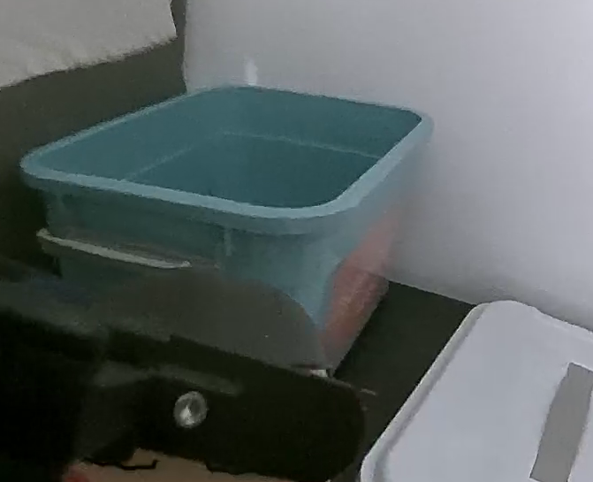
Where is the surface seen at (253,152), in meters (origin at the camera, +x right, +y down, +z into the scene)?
(-0.036, -0.077, 0.568)

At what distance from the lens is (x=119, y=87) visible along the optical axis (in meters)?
0.485

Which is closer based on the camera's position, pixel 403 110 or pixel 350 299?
pixel 350 299

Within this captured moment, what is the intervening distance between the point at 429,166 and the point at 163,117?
227mm

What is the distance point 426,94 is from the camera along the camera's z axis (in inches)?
21.10

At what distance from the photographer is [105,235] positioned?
332mm

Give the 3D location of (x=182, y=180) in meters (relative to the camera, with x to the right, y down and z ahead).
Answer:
(-0.089, -0.049, 0.517)

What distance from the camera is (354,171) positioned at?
54.2 cm

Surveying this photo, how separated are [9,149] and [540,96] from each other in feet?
1.296

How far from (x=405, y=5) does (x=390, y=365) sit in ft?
0.950

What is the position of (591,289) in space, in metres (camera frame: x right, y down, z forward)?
(0.256, 0.033, 0.526)

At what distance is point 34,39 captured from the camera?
15.39 inches

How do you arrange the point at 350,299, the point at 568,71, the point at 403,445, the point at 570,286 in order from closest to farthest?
the point at 403,445, the point at 350,299, the point at 568,71, the point at 570,286

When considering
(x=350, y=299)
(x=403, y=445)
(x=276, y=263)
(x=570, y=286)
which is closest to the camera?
(x=276, y=263)

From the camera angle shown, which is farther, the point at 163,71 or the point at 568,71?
the point at 163,71

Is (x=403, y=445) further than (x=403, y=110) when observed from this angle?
No

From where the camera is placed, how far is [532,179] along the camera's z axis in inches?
20.55

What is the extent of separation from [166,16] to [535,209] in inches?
13.75

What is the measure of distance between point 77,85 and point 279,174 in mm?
196

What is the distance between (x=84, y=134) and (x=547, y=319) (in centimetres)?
37.5

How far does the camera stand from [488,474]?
1.114 feet

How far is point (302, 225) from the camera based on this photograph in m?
0.298

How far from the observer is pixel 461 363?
436 millimetres
